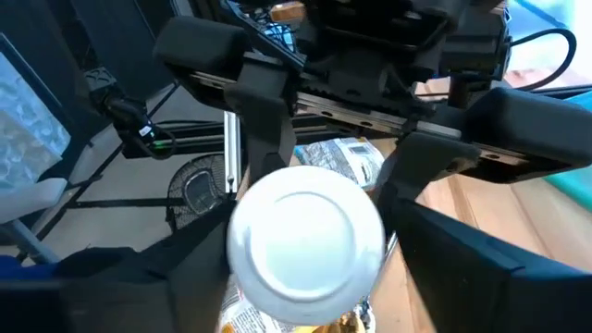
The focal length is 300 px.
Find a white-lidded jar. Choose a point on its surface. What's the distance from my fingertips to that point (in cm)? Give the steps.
Where the fingertips would meet: at (324, 216), depth ≈ 10.9 cm
White-lidded jar: at (305, 245), depth ≈ 8.4 cm
Forward = object depth - fingertip depth = 8.4 - 10.9 = -2.5 cm
Right of the fingertips ≈ -0.8 cm
Down from the fingertips ≈ 0.4 cm
Total distance = √(forward² + right² + down²) = √((-2.5)² + (-0.8)² + 0.4²) = 2.7 cm
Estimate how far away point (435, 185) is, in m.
0.400
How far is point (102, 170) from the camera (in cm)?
234.4
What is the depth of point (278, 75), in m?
0.136
